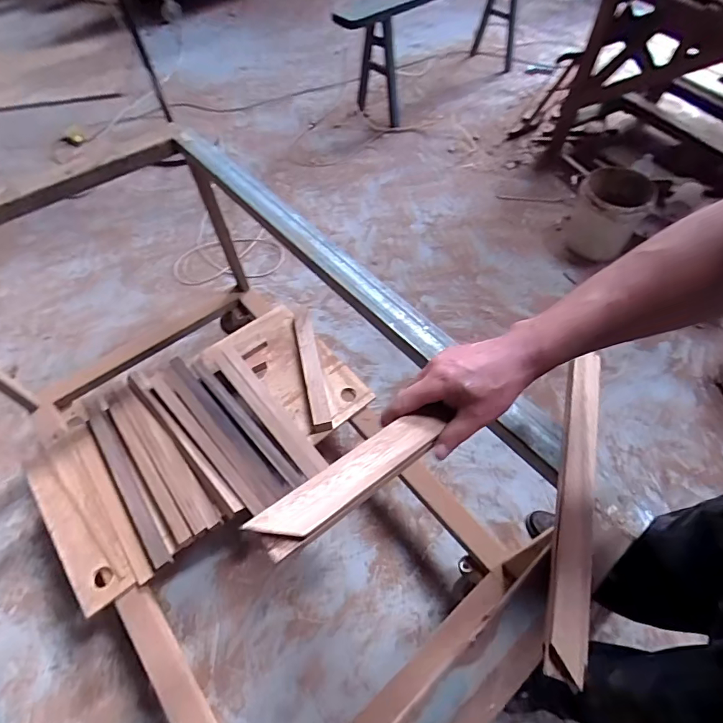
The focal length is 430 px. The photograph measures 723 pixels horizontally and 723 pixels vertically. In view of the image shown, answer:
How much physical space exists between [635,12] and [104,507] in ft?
8.466

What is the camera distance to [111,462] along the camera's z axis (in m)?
1.074

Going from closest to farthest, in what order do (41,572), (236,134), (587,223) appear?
(41,572), (587,223), (236,134)

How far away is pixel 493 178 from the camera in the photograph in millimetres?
2021

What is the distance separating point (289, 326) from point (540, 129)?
1756 millimetres

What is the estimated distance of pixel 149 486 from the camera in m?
1.042

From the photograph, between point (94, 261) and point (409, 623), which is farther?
point (94, 261)

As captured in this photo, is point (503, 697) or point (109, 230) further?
point (109, 230)

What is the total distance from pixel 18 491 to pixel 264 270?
1.055 m

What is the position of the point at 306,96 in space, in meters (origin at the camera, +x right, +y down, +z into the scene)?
(-0.307, -1.479, 2.419)

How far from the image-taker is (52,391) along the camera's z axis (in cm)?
118.5

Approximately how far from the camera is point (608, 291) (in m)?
0.374

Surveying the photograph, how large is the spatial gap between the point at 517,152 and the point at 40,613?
2482 mm

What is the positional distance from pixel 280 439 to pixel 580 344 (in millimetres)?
844

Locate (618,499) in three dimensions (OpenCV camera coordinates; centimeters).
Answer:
(29.7, 15.9, 50.0)

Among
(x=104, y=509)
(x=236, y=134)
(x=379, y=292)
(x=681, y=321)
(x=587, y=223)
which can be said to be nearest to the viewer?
(x=681, y=321)

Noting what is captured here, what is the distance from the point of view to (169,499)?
3.339 ft

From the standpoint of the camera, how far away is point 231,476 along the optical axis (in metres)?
1.021

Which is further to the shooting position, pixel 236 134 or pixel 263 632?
pixel 236 134

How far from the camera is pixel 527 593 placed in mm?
454

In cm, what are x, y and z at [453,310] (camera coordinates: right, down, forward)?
(33.6, -18.9, 159.0)

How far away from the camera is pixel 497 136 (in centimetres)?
219.7

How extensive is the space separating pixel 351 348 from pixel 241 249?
658 mm
